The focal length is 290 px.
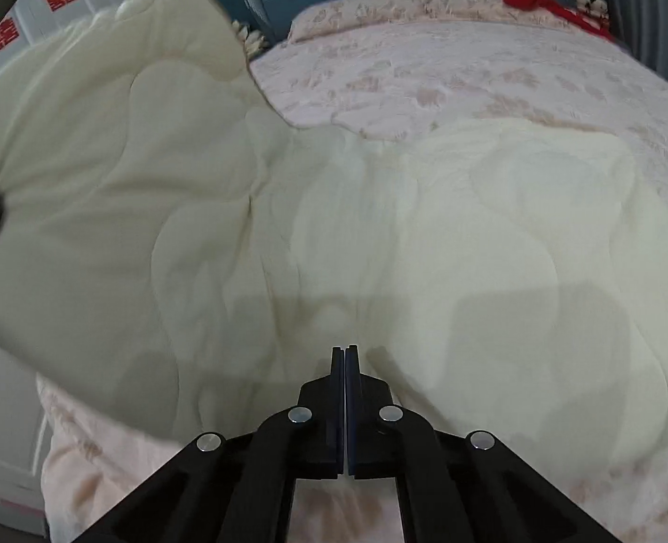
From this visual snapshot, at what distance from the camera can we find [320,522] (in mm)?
128

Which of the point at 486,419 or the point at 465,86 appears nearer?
the point at 486,419

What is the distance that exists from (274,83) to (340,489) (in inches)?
33.09

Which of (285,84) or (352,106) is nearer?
(352,106)

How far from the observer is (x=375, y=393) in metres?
0.09

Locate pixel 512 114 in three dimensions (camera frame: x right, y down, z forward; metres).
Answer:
(0.231, -0.211, 0.289)

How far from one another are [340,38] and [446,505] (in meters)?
1.29

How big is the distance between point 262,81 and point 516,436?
96.2 cm

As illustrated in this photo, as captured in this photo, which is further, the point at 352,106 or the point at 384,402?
the point at 352,106

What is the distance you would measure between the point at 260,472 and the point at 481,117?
401 millimetres

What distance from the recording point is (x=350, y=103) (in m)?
0.42

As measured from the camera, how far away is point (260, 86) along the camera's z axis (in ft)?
2.25

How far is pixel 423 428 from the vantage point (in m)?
0.07

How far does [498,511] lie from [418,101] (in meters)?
0.45

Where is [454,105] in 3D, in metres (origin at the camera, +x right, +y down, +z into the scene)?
(0.164, -0.233, 0.333)

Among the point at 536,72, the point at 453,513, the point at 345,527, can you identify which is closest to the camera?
the point at 453,513

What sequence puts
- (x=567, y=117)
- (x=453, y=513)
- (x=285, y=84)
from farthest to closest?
(x=285, y=84) → (x=567, y=117) → (x=453, y=513)

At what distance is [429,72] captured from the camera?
43.0 cm

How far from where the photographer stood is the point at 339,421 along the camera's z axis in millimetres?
77

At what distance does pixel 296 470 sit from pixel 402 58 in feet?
2.39

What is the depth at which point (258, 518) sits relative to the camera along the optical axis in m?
0.04

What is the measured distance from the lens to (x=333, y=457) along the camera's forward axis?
0.208ft

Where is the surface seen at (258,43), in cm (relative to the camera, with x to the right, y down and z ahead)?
(-47.2, -140.0, 133.4)
